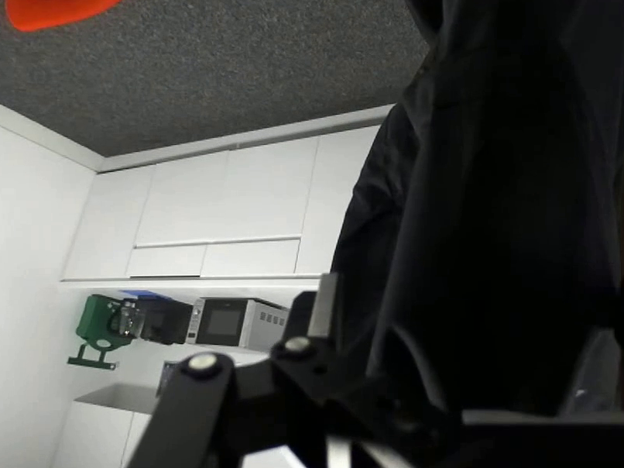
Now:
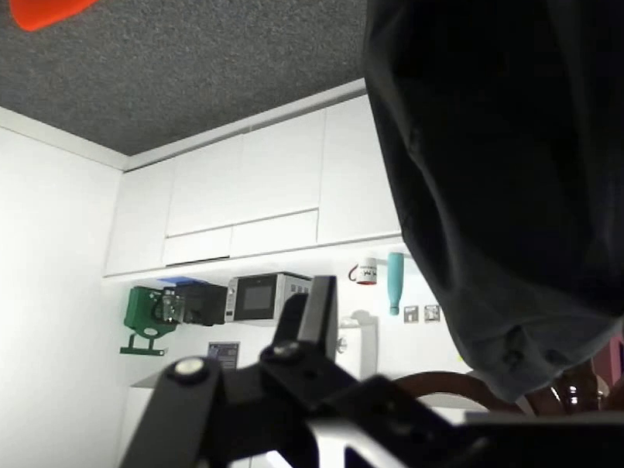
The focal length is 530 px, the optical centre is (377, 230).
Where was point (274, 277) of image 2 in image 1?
[244, 302]
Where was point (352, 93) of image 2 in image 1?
[348, 124]
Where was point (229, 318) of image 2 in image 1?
[191, 340]
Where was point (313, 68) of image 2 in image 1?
[310, 95]
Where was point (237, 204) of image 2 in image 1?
[214, 223]
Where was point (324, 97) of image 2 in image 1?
[319, 124]
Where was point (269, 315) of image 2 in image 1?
[234, 342]
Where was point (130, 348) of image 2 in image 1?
[79, 359]
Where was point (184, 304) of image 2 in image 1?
[144, 318]
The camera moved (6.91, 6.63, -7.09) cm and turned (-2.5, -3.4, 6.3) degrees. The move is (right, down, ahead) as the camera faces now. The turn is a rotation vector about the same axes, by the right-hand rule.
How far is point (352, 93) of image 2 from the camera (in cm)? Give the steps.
Match in image 1: (348, 124)
Lens distortion: small
Without the rotation = (348, 124) rotated by (2.5, 3.4, -6.3) degrees = (366, 102)
Disparity in x = 366 - 352 = 14 px
Pixels from centre = 366 - 377 = -11 px
Depth = (focal length * move right - pixels from centre * move ahead) / disparity = (530 * 6.91 - (-11) * (-7.09)) / 14 = (3662.3 - 77.99) / 14 = 3584.31 / 14 = 256.0 cm
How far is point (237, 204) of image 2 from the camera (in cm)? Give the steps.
Match in image 1: (214, 223)
Lens distortion: small
Without the rotation = (214, 223) rotated by (2.5, 3.4, -6.3) degrees = (247, 216)
Disparity in y = 216 - 204 = 12 px
Pixels from centre = 216 - 230 = -14 px
Depth = (focal length * move down - pixels from centre * move ahead) / disparity = (530 * 6.63 - (-14) * (-7.09)) / 12 = (3513.9 - 99.26) / 12 = 3414.64 / 12 = 284.6 cm
